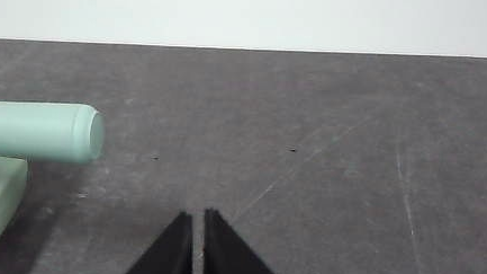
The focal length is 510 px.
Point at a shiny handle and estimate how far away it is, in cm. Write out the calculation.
Pixel: (57, 131)
Endpoints: (15, 155), (17, 102)
Size in the image = √((17 - 15)² + (155 - 102)²) = 53 px
Physical size ≈ 2.7 cm
Depth = focal length · physical size / size in the image = 510 · 2.7 / 53 = 26.0 cm
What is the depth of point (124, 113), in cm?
53.0
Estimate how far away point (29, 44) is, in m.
0.725
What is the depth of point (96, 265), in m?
0.329
